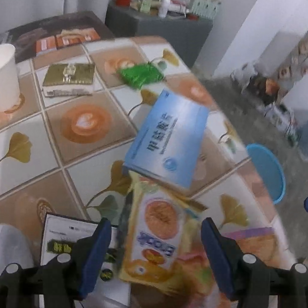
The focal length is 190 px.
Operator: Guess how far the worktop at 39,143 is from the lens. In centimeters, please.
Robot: 19.6 cm
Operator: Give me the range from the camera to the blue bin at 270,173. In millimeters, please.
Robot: 695 mm
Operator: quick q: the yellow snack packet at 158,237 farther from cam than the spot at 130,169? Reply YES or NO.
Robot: NO
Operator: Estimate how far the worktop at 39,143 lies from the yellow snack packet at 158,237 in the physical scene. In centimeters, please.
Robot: 17.4 cm
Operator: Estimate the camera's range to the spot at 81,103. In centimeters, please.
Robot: 24.1 cm
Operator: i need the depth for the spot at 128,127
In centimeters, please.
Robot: 23.8 cm
